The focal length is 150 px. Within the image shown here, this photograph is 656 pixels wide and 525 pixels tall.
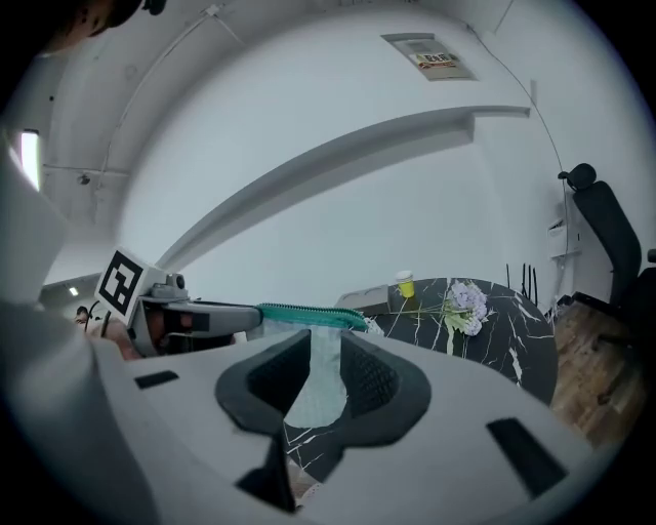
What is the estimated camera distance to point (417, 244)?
0.737m

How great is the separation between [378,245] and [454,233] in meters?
0.431

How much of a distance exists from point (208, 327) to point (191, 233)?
1196mm

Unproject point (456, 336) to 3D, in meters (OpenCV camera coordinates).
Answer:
(0.320, 0.196, 0.292)

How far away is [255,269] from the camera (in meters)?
0.941

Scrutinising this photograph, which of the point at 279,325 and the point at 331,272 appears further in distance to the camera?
the point at 331,272

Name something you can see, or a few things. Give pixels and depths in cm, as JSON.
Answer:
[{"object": "teal zipper", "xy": [308, 314], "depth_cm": 16.4}]

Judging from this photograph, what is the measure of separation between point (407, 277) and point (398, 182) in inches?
19.39

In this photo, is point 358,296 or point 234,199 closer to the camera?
point 358,296

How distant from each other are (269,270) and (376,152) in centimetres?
91.5

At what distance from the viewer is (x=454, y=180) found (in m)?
0.649

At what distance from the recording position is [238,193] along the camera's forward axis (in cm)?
74.5

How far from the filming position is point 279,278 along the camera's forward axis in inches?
35.89

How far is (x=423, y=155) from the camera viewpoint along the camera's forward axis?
0.664 metres

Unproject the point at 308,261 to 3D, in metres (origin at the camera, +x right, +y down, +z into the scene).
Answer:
(-0.107, 0.024, 0.860)

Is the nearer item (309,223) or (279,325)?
(279,325)

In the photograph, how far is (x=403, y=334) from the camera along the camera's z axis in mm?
398

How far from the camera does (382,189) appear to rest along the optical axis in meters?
0.736
